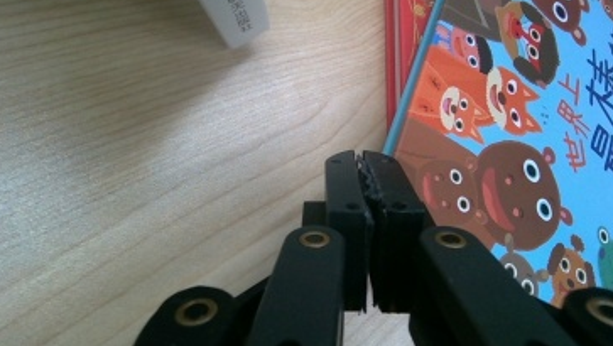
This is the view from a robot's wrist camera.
Measured from the camera, the farther of the point at (480, 27) and the point at (171, 49) is the point at (480, 27).
The distance from the camera to the point at (130, 54) is 11.4 cm.
The camera's distance to the point at (585, 122) is greater than its distance to the point at (134, 324) by 8.0 cm.
Of the point at (590, 103) and the point at (517, 223), the camera is closer to the point at (517, 223).
